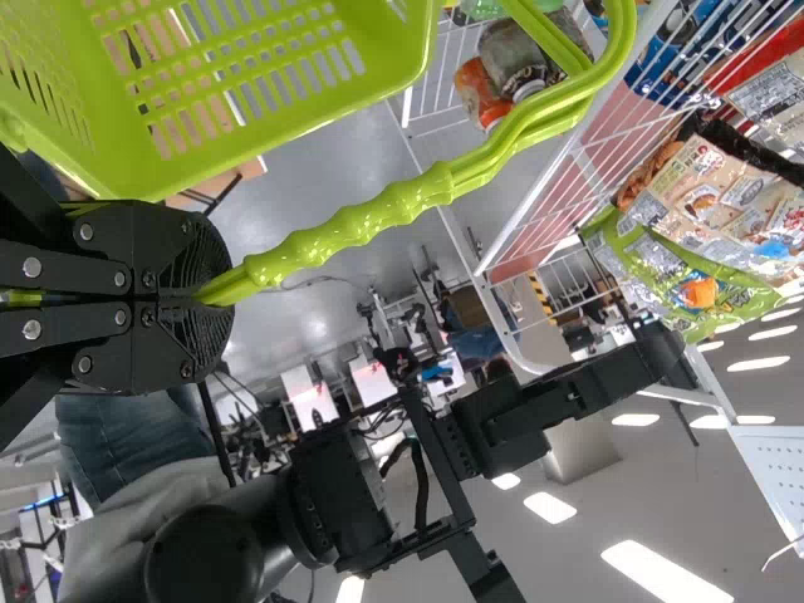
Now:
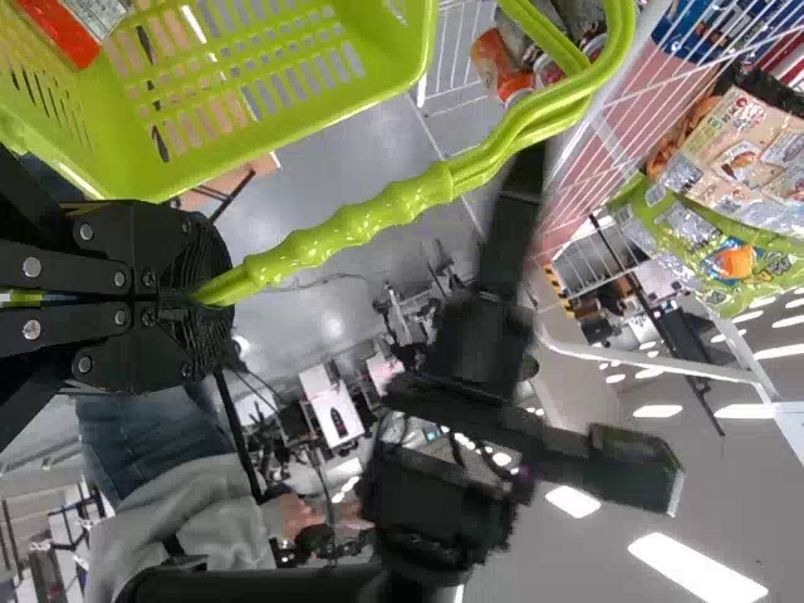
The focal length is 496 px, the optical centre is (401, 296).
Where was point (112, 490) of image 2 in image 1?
[92, 493]
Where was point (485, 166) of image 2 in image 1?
moved
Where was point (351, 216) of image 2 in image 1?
moved
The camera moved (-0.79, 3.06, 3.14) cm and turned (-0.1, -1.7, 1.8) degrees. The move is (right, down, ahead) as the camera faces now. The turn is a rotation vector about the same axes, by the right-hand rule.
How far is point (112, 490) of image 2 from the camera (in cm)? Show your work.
Same point in image 1: (92, 493)
Lens distortion: small
Without the rotation = (92, 493) rotated by (0.1, 1.7, -1.8) degrees = (118, 498)
Disparity in y = 498 - 490 = 8 px, too small to triangulate
Estimated depth ≈ 98.1 cm
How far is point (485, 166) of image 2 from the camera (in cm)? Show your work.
Same point in image 1: it moved, so can't triangulate
Estimated depth ≈ 18.4 cm
